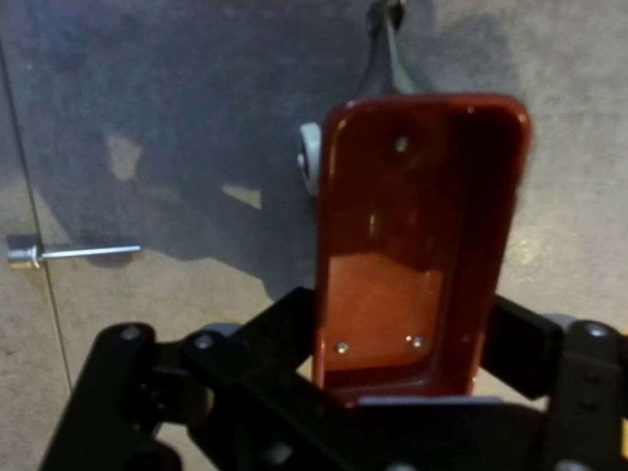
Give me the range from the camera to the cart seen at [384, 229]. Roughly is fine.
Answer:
It's roughly 14 cm from the lens.
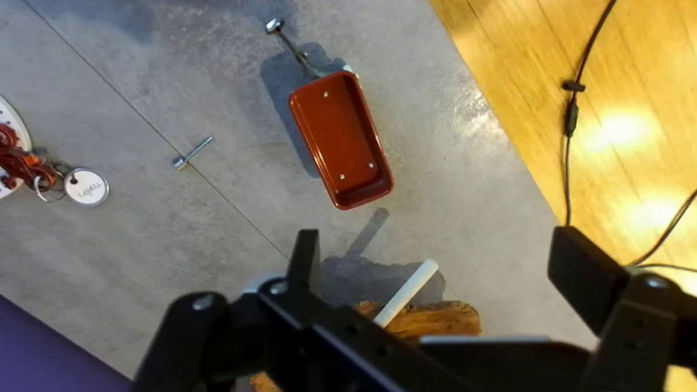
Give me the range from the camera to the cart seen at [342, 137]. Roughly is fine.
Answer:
It's roughly 34 cm from the lens.
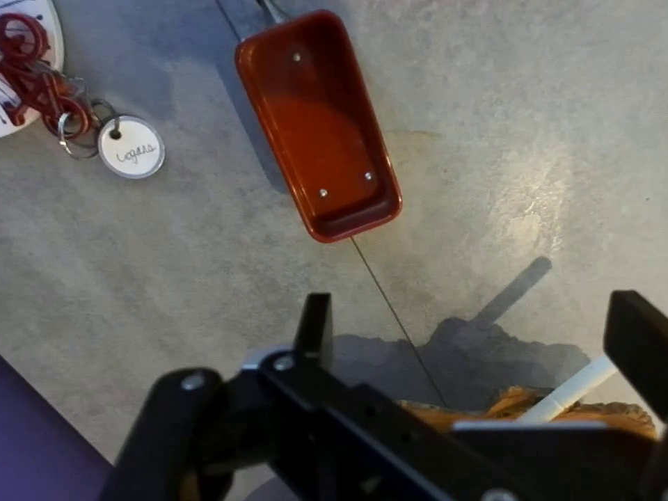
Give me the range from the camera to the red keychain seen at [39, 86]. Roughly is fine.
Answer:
It's roughly 25 cm from the lens.
